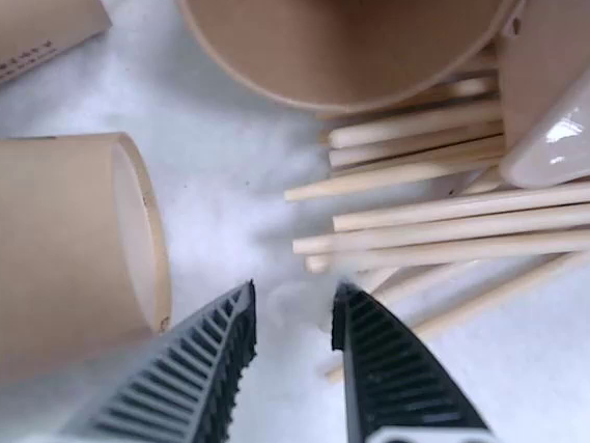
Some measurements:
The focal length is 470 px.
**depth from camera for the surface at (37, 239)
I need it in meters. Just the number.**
0.131

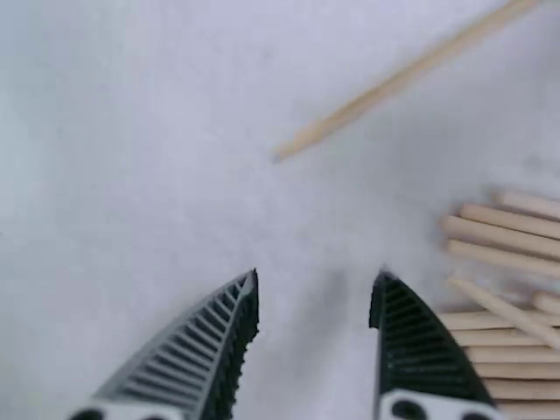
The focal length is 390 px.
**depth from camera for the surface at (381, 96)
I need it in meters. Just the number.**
0.142

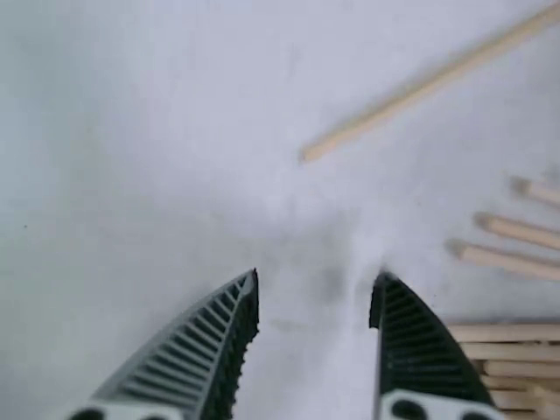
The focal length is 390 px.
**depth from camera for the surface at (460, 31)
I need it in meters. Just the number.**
0.146

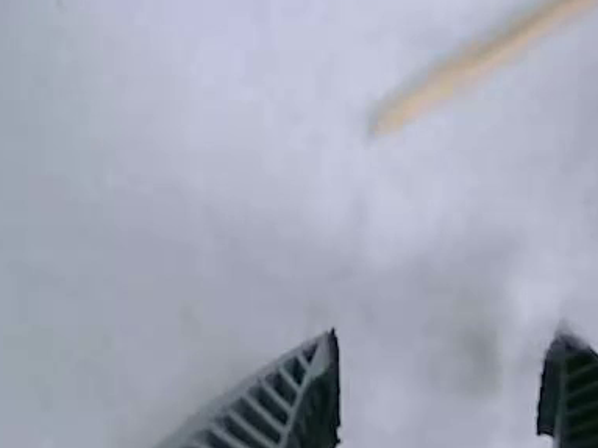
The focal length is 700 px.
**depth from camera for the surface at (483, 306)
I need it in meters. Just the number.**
0.137

